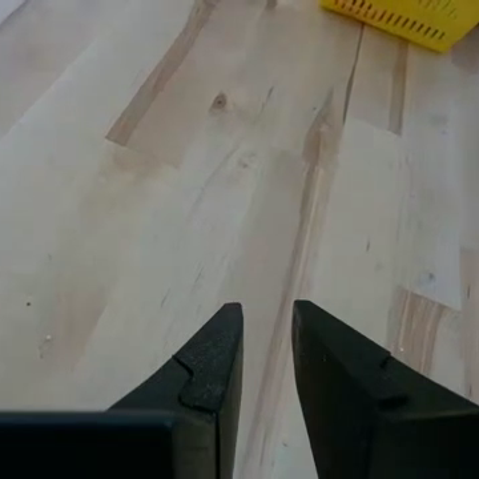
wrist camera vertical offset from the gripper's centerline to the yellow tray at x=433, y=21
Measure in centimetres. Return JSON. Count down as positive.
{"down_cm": -11.0}
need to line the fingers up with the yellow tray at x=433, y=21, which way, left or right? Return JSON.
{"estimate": "right"}
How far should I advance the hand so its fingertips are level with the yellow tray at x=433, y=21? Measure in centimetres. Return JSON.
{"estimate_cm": 31.9}
